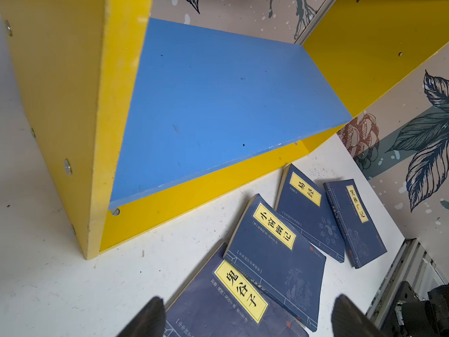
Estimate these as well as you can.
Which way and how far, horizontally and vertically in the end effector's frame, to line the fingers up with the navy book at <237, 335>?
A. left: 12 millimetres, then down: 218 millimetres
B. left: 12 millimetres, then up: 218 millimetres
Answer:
A.
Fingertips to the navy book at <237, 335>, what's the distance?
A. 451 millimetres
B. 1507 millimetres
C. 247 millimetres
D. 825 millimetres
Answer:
C.
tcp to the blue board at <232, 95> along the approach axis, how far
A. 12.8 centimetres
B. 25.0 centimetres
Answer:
B.
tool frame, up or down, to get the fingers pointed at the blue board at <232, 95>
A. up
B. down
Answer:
A.
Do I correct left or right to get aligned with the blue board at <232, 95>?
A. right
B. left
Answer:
B.
